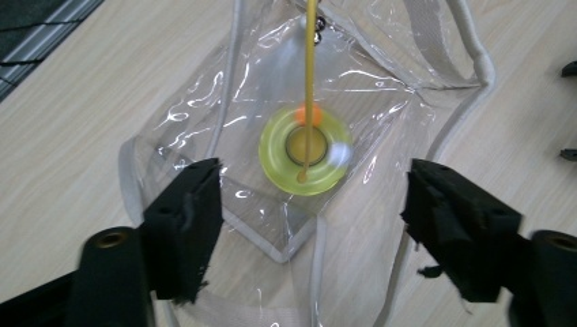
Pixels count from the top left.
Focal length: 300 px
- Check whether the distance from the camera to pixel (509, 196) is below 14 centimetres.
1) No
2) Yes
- 1)
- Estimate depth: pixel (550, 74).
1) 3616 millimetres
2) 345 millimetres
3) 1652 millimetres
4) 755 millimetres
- 2)
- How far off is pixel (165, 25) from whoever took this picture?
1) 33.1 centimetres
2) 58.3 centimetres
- 1)
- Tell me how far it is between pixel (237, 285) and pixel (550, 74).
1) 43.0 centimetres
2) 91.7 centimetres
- 1)
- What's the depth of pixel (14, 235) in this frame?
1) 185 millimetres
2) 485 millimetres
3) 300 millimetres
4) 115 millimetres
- 3)
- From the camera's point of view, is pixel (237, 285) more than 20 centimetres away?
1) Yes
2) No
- 1)
